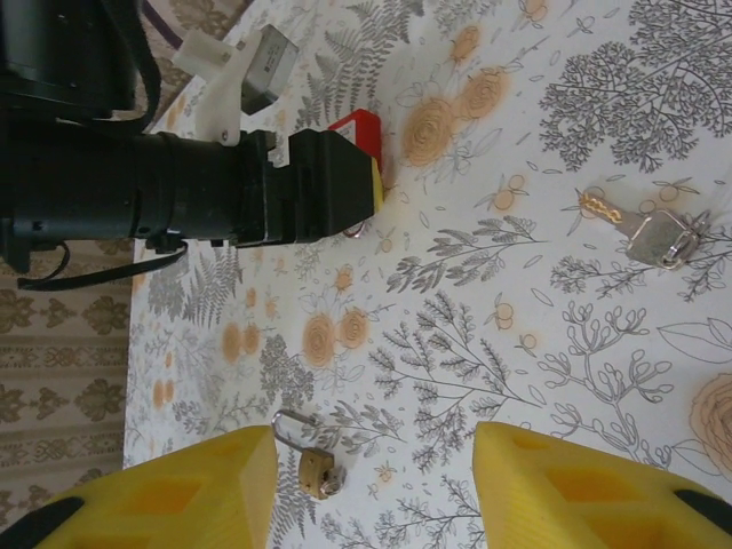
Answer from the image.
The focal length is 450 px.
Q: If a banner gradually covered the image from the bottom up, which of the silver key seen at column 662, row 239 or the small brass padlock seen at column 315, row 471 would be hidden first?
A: the small brass padlock
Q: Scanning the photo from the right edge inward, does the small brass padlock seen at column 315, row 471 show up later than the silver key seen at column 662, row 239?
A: yes
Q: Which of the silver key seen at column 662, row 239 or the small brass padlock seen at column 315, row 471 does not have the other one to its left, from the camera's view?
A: the small brass padlock
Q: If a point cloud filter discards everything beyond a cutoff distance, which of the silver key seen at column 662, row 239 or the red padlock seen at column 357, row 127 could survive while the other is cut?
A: the silver key
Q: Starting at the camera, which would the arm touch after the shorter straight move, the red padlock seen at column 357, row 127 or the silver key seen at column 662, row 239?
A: the silver key
